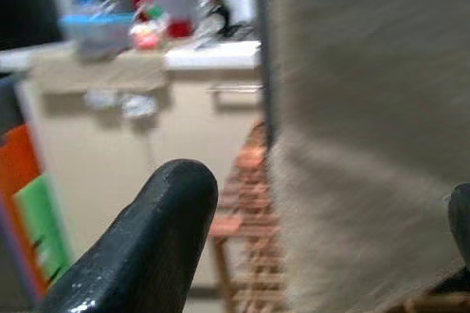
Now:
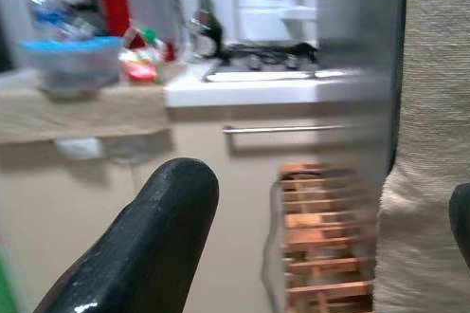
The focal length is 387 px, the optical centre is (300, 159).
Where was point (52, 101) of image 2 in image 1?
[80, 63]
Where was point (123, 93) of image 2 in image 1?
[132, 58]
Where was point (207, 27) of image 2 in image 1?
[219, 6]
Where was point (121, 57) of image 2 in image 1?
[132, 29]
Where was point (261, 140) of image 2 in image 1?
[241, 99]
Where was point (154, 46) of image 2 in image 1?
[159, 21]
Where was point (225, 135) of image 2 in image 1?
[212, 93]
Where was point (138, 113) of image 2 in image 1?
[144, 73]
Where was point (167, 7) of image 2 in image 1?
out of view
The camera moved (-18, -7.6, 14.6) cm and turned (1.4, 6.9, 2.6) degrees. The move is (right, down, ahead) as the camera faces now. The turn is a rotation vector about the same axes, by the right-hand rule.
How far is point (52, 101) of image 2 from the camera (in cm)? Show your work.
Match in image 1: (80, 63)
Lens distortion: small
Without the rotation = (80, 63) rotated by (-1.4, -6.9, -2.6) degrees = (11, 77)
Shift in x = 11 - 52 = -41 px
Pixels from centre = 11 - 300 = -289 px
Depth = (focal length × move right - pixels from centre × move ahead) / shift = (387 × (-18) - (-289) × 14.6) / (-41) = (-6966 - (-4219.4)) / (-41) = -2746.6 / (-41) = 67.0 cm
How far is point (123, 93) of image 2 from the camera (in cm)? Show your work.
Match in image 1: (132, 58)
Lens distortion: small
Without the rotation = (132, 58) rotated by (-1.4, -6.9, -2.6) degrees = (70, 71)
Shift in x = 70 - 123 = -53 px
Pixels from centre = 70 - 300 = -230 px
Depth = (focal length × move right - pixels from centre × move ahead) / shift = (387 × (-18) - (-230) × 14.6) / (-53) = (-6966 - (-3358)) / (-53) = -3608 / (-53) = 68.1 cm
